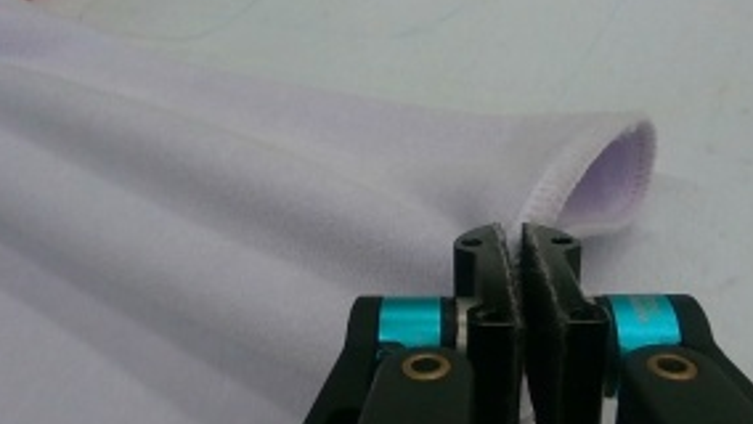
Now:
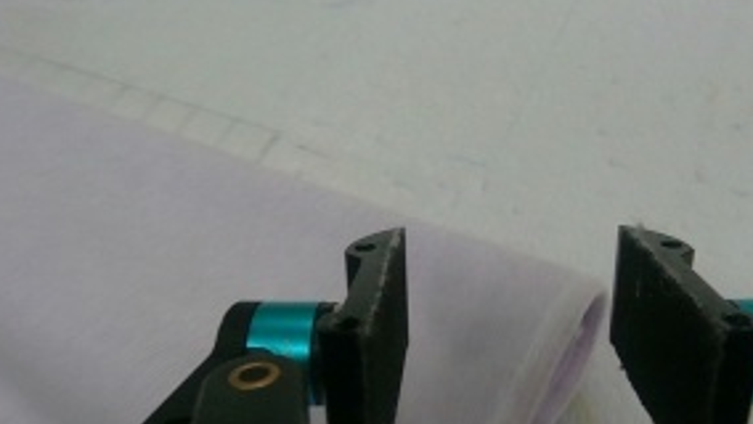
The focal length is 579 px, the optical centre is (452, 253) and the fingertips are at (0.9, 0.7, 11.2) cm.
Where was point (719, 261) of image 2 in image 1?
[727, 212]
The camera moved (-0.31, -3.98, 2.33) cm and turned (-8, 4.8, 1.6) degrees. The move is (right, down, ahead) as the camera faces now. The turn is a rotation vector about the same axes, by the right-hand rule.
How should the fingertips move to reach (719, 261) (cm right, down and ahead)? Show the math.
Same point in image 1: (727, 212)
Lens distortion: small
Without the rotation = (727, 212) rotated by (8, -4.8, -1.6) degrees = (672, 125)
Shift in y = 125 − 261 = -136 px
Pixels from centre = 125 − 253 = -128 px
Depth = (focal length × move down − pixels from centre × move ahead) / shift = (579 × (-3.98) − (-128) × 2.33) / (-136) = (-2304.42 − (-298.24)) / (-136) = -2006.18 / (-136) = 14.8 cm
Right of the camera = (x − centre x) × depth / focal length = (719 − 452) × 14.8 / 579 = 6.8 cm
Down from the camera = (y − centre y) × depth / focal length = (261 − 253) × 14.8 / 579 = 0.2 cm
From the fingertips = (right, down, depth) − fingertips = (6.8, 0.2, 14.8) − (0.9, 0.7, 11.2) = (5.9, -0.5, 3.6) cm
Would the fingertips close on that exact spot? no
